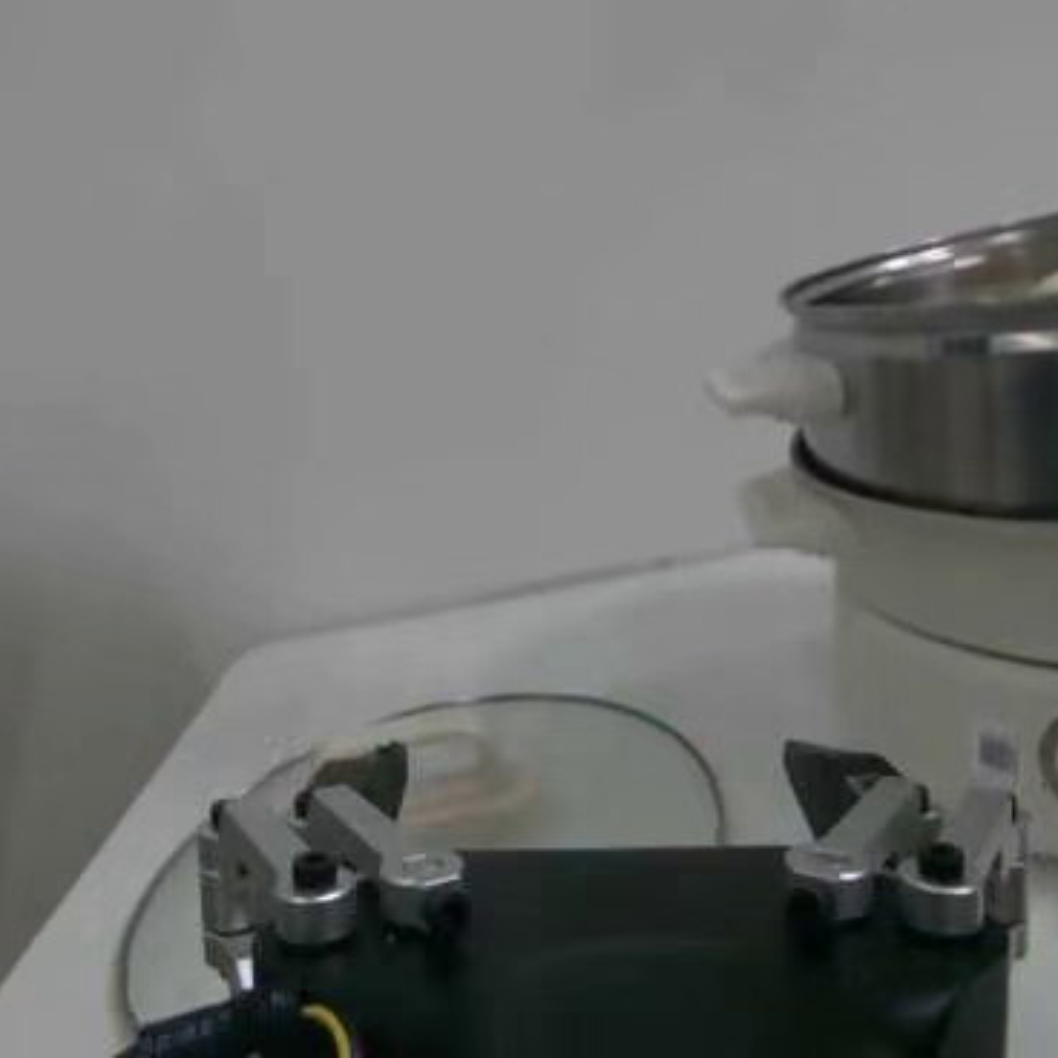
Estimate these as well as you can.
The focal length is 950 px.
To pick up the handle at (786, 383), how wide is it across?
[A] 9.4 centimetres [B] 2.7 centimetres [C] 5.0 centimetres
C
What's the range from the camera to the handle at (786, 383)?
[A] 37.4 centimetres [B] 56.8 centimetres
A
